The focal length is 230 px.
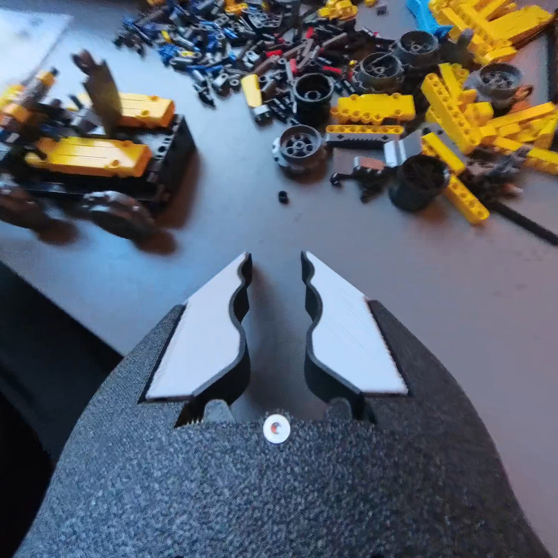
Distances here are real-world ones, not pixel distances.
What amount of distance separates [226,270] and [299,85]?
0.16 metres

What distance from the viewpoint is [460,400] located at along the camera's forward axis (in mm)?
62

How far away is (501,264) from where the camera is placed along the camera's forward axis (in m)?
0.15

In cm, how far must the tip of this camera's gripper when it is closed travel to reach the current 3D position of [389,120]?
13.9

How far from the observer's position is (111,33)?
241 millimetres

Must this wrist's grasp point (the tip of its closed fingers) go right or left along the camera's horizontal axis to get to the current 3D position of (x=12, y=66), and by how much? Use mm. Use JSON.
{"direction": "left", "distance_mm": 263}

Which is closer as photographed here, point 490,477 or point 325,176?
point 490,477

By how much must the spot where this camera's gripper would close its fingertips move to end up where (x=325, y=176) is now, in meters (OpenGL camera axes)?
(0.035, 0.063, -0.022)

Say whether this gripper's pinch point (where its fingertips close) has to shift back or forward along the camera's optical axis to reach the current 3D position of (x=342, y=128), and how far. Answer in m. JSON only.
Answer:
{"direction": "forward", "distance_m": 0.026}

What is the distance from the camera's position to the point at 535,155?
160 mm

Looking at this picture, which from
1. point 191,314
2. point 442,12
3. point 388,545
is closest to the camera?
point 388,545

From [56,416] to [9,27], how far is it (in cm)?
40.7

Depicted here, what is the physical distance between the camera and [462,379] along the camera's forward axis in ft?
0.42

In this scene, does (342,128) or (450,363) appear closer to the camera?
(450,363)

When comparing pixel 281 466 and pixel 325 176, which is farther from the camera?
pixel 325 176

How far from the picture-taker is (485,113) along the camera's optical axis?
0.16 meters

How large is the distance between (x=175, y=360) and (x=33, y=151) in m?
0.17

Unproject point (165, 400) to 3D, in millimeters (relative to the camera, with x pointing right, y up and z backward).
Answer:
(-30, -32, -62)

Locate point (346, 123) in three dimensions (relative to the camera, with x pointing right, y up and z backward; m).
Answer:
(0.053, 0.122, -0.183)

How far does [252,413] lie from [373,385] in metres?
0.09

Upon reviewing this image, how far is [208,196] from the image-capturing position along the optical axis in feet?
0.57

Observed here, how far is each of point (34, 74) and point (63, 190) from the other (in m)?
0.18

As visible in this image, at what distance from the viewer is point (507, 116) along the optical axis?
0.557 feet

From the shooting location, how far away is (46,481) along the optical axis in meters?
0.20

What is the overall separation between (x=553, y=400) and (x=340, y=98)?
237 mm

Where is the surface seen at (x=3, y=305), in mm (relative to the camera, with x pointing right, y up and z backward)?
(-299, -29, -253)

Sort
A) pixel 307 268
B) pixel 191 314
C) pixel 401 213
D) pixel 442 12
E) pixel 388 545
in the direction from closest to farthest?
pixel 388 545 → pixel 191 314 → pixel 307 268 → pixel 401 213 → pixel 442 12
